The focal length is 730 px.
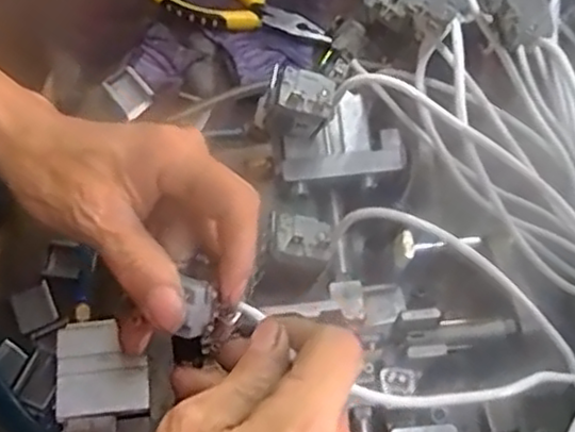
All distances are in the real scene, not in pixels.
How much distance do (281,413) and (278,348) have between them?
0.046 m

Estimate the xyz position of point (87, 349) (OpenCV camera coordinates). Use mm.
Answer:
(-112, 75, 411)

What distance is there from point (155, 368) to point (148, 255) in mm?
123

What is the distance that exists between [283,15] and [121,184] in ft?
0.944

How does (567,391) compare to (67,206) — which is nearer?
(67,206)

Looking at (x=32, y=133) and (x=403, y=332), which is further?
(x=403, y=332)

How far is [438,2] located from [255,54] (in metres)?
0.193

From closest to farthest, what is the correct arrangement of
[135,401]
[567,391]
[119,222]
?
[119,222]
[135,401]
[567,391]

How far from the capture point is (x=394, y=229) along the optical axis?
0.450 m

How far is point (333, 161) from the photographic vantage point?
1.413 feet

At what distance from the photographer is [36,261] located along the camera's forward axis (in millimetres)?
495

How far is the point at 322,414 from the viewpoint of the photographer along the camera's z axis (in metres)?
0.254

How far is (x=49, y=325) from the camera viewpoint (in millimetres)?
477

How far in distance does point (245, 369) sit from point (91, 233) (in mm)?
87

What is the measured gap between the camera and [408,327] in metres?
0.412

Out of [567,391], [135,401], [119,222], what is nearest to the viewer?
[119,222]

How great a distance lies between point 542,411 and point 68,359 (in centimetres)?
28.4

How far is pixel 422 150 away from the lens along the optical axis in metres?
0.458

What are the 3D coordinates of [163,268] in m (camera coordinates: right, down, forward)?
(-0.052, 0.022, 0.305)

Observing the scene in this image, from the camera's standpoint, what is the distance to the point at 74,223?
31.2 cm

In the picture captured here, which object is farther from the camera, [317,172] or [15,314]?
[15,314]

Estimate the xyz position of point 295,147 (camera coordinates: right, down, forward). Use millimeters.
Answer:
(5, -41, 433)

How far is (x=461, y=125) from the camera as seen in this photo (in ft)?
1.198
